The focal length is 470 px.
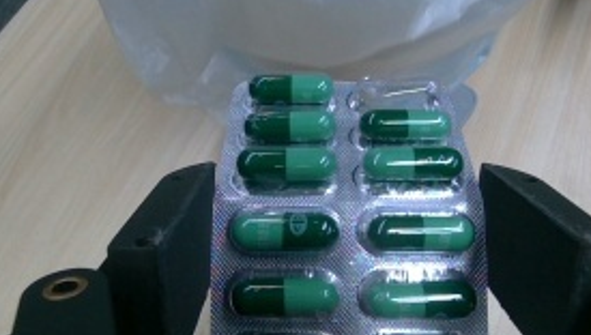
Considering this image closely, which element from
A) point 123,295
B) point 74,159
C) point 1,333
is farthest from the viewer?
point 74,159

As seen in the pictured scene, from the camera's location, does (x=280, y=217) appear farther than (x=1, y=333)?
No

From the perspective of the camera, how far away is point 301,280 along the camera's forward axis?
0.262 feet

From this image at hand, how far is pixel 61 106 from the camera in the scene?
16.05 inches

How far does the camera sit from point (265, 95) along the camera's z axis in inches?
3.85

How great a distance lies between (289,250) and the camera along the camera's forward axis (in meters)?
0.082

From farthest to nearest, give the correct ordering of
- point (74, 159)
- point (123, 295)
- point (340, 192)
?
point (74, 159) > point (340, 192) > point (123, 295)

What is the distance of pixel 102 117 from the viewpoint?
398mm

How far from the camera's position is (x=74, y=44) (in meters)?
0.436

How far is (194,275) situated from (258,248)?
12mm

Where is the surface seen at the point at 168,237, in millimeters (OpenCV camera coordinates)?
(-18, 10, 68)

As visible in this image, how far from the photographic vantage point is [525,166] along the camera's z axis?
0.349 meters

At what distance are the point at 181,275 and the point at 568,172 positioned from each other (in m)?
0.350

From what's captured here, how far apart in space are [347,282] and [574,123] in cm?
35.3

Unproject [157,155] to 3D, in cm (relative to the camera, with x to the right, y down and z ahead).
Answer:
(-11.1, -1.0, 37.8)

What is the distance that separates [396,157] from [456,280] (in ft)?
0.079

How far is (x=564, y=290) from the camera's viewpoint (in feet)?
0.225

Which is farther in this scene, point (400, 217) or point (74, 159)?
point (74, 159)

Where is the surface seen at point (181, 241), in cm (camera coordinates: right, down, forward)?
(-1.8, 1.2, 7.3)

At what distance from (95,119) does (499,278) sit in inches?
14.93

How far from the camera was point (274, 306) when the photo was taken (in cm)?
7.9

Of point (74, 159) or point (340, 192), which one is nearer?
point (340, 192)
